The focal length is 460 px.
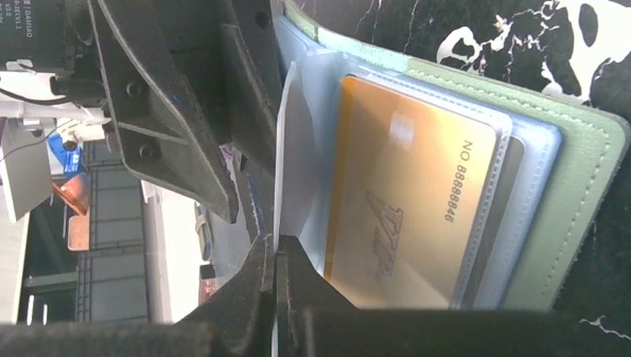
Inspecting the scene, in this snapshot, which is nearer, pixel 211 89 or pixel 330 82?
pixel 330 82

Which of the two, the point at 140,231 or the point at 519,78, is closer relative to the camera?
the point at 519,78

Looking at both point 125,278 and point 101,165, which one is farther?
point 101,165

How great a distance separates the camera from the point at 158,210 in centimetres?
271.9

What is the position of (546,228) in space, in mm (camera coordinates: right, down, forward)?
(56, 12, 116)

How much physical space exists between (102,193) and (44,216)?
0.79 m

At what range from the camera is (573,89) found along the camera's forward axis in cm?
11.7

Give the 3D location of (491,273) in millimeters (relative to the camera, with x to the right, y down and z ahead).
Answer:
(46, 25, 124)

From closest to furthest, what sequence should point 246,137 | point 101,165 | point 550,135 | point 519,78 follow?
point 550,135, point 519,78, point 246,137, point 101,165

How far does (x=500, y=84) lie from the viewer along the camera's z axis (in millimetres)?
118

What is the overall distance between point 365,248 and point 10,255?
3295 millimetres

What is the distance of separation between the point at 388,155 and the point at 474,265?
39 millimetres

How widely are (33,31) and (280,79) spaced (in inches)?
5.84

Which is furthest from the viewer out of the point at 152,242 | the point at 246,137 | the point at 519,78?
the point at 152,242

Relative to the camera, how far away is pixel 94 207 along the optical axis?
8.701 ft

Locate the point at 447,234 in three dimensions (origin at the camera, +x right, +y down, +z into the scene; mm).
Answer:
(36, 15, 128)

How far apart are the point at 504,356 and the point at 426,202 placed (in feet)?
0.32

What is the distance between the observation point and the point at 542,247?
0.12 meters

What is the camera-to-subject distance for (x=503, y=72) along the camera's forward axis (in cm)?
13.8

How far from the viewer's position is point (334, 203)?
16.4 cm

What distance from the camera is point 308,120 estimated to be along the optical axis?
0.15m

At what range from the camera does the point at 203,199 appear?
0.19m

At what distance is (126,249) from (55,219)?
1.05 meters
